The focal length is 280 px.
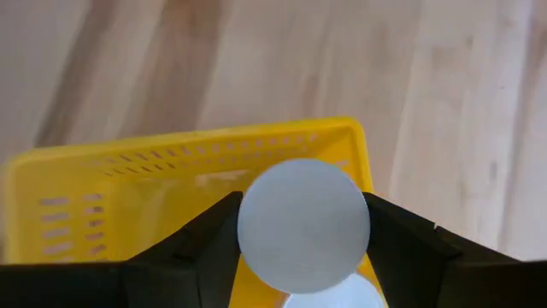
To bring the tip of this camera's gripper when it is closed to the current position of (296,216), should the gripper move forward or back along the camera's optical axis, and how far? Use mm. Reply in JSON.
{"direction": "back", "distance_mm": 21}

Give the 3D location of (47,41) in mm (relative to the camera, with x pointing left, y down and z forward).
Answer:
(143, -70, 170)

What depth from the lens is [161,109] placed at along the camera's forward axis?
0.571 feet

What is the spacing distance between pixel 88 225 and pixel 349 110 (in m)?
0.17

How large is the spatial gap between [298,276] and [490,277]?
52 millimetres

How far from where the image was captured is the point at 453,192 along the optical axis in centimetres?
19.2

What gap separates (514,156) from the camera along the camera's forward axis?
0.20m

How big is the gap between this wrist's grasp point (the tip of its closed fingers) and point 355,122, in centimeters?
4.5

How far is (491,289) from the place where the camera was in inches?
1.88

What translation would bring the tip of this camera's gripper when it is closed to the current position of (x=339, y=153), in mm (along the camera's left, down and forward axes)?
(-20, -19, 30)

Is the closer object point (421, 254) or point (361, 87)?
point (421, 254)

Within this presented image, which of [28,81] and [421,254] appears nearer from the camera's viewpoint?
[421,254]

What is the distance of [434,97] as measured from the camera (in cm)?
19.9

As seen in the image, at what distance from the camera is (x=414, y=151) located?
0.630 feet

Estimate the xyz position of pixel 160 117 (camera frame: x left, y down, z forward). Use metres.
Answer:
(0.074, -0.023, 0.173)

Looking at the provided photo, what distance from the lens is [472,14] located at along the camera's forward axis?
0.691 ft

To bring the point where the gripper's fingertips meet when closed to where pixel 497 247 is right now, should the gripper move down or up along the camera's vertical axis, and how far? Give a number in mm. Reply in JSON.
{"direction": "down", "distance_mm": 46}

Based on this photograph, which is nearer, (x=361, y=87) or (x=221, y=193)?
(x=221, y=193)

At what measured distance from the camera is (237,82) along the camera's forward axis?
182 mm

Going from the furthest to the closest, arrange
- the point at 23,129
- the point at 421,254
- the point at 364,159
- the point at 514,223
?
the point at 514,223 > the point at 23,129 > the point at 364,159 > the point at 421,254

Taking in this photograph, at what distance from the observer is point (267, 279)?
8.7cm

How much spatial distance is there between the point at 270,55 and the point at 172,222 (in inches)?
4.90

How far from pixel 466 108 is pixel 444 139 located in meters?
0.03

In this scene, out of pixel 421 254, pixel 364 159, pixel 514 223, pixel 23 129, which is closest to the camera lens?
pixel 421 254

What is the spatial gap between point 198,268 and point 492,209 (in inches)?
8.48

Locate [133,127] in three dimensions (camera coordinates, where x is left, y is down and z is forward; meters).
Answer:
(0.089, -0.017, 0.171)
